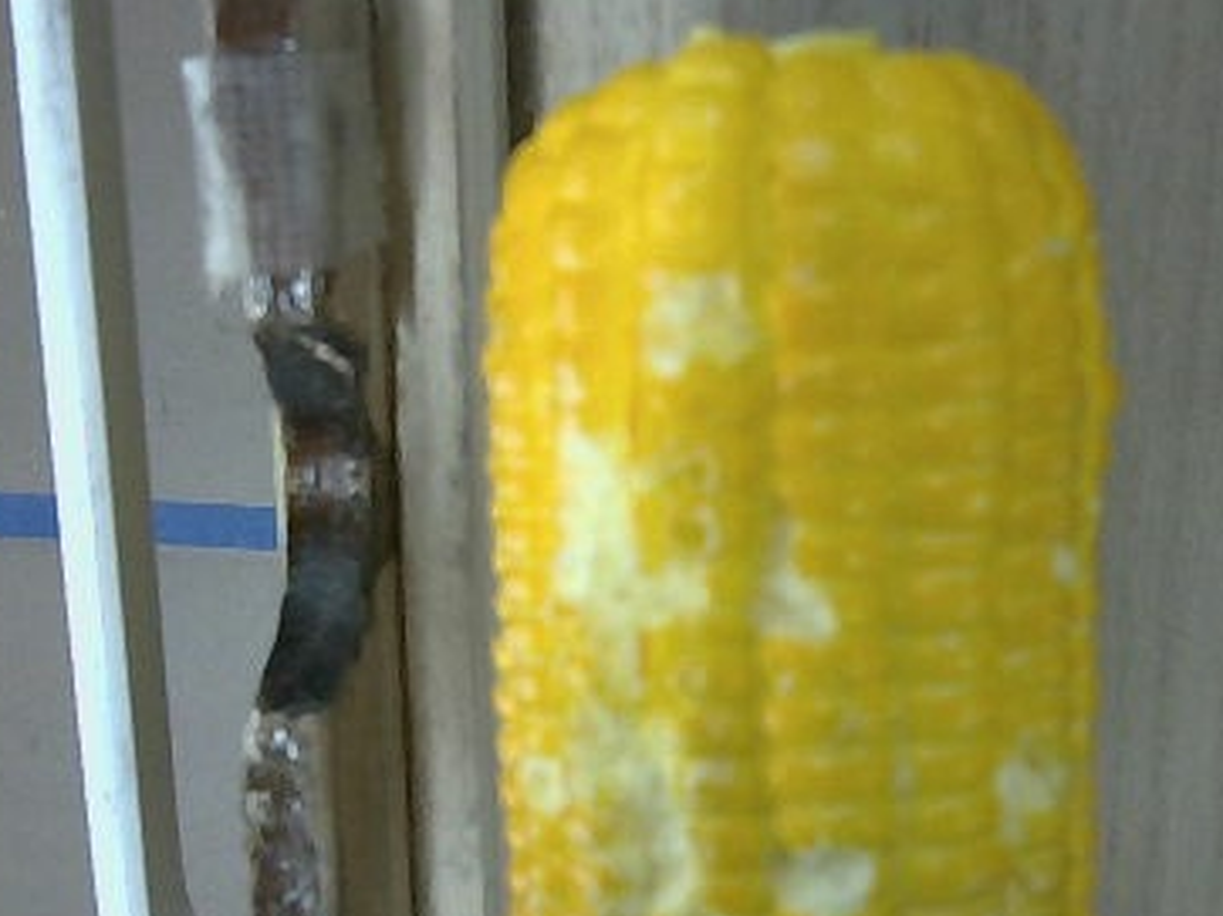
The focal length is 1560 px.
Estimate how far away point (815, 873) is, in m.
0.12
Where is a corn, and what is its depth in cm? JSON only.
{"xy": [799, 380], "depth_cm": 11.8}
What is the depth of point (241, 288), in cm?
16.5
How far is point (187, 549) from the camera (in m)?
0.35
